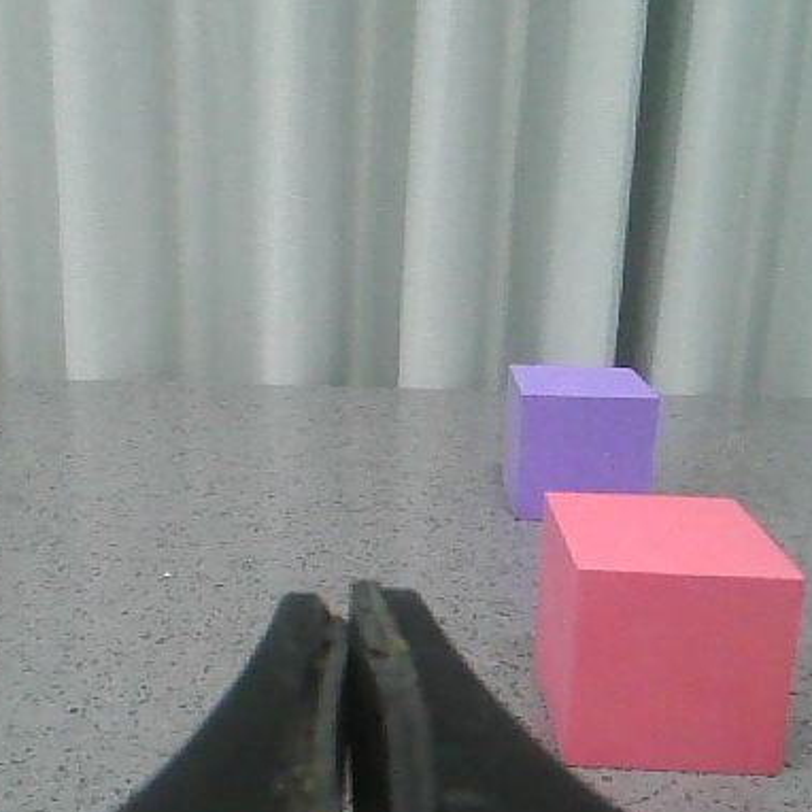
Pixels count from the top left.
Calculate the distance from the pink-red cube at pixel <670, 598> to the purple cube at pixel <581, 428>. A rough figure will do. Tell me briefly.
Approximately 20 centimeters.
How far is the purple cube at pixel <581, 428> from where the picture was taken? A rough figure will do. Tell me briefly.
Roughly 47 centimeters.
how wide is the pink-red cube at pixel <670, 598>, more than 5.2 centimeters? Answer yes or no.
yes
